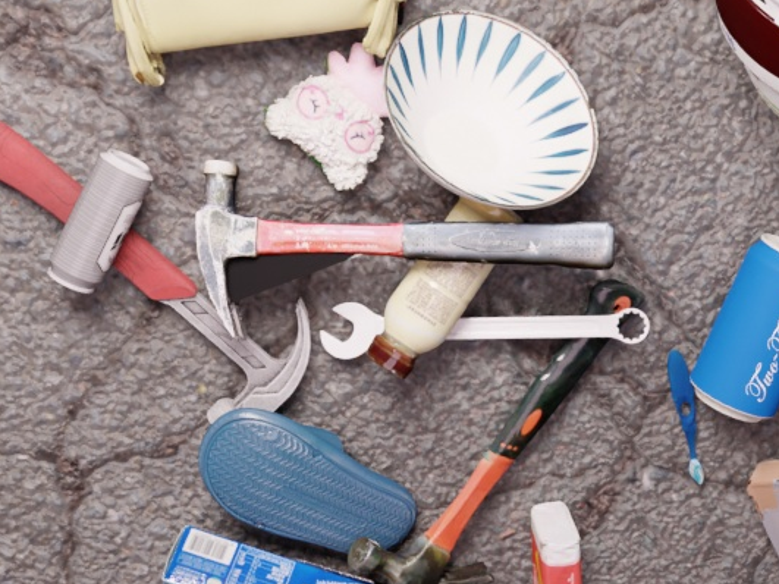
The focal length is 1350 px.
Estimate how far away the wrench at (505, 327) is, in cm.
112.1
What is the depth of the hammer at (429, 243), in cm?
104.4
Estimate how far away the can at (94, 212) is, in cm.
103.4
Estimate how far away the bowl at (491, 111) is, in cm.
103.9
